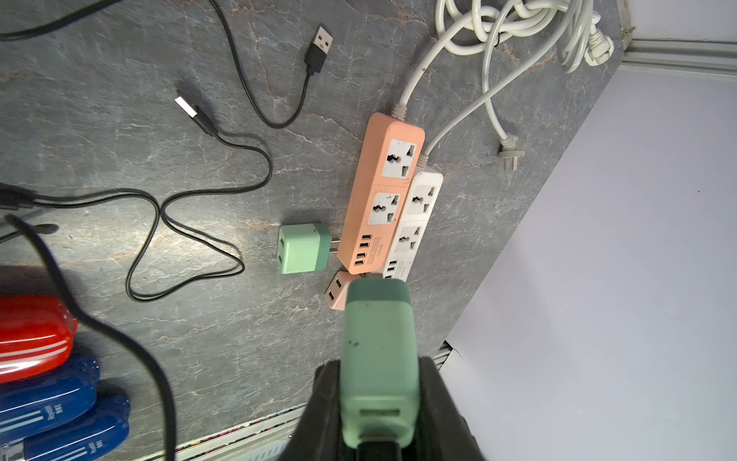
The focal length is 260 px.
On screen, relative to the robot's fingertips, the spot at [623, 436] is lower.
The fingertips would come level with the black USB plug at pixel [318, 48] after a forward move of 6.5 inches.
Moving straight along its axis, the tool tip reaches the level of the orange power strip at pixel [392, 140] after 7.1 inches.
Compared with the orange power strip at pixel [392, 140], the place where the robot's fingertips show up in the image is lower.
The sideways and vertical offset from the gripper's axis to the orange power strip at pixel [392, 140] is 0.8 inches right and 1.9 inches up.
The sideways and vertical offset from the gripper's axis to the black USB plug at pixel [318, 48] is 1.5 inches left and 4.4 inches up.
